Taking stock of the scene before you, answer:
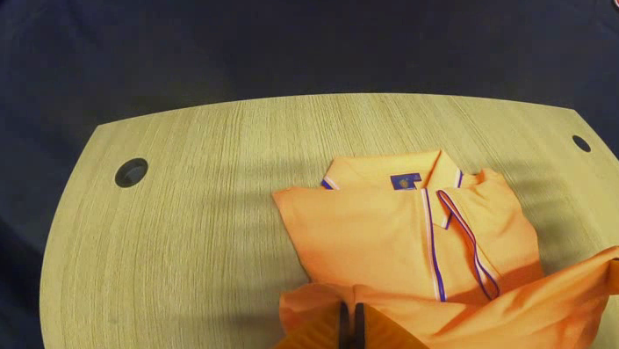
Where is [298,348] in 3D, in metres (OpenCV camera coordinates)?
(-0.007, 0.080, 0.094)

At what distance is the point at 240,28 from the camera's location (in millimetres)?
327

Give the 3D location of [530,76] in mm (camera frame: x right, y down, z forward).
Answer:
(424, -236, 396)

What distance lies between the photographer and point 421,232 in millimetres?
276

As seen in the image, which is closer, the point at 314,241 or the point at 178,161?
the point at 314,241

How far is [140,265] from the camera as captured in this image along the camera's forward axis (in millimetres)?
266

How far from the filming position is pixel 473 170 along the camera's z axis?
353 mm

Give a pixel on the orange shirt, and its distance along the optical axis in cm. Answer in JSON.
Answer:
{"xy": [402, 231], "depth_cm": 27.9}

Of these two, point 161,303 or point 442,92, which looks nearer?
point 161,303

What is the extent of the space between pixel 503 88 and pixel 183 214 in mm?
603

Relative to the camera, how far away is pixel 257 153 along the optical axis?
0.380 m

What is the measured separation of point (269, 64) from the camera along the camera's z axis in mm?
398

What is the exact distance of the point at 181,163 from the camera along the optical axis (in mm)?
372

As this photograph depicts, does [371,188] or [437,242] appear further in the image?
[371,188]

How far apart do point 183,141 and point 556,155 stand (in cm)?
65.6

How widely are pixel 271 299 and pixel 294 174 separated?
0.173 metres

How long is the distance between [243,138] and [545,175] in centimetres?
48.9

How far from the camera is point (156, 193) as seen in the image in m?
0.335
